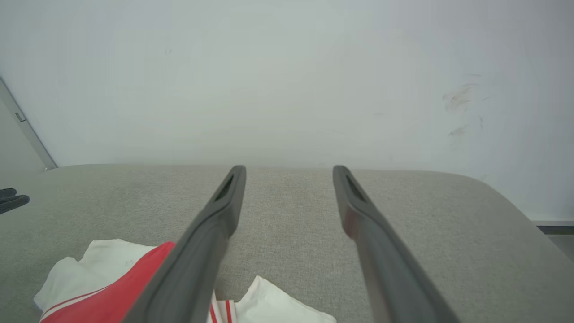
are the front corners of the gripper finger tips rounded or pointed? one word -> Rounded
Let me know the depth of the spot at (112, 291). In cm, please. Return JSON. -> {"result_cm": 21.6}
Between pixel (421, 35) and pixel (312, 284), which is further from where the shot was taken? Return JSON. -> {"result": "pixel (421, 35)"}
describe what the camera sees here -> Two dark gripper fingers reach over a grey surface with red and white fabric lying on it, in front of a pale wall with a few scuff marks.
